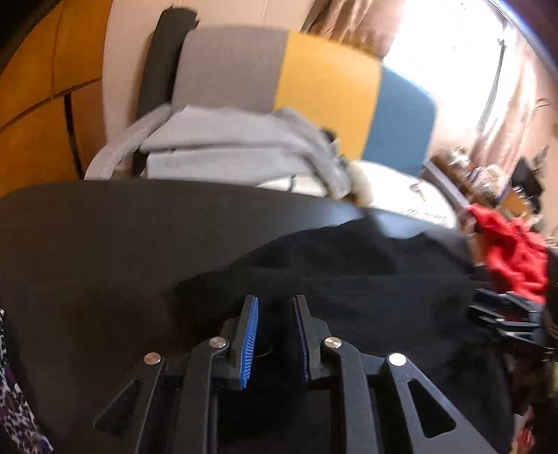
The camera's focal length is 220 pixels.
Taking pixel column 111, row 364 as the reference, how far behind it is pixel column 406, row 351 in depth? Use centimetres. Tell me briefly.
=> by 3.5 centimeters
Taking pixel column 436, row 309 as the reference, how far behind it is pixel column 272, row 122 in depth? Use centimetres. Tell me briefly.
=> by 38.6 centimeters
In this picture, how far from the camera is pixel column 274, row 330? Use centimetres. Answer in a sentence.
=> It's 13.9 centimeters away.
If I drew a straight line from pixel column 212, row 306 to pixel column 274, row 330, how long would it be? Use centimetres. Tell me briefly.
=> Estimated: 4.7 centimeters.
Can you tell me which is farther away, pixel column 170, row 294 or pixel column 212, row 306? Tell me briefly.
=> Looks like pixel column 170, row 294.
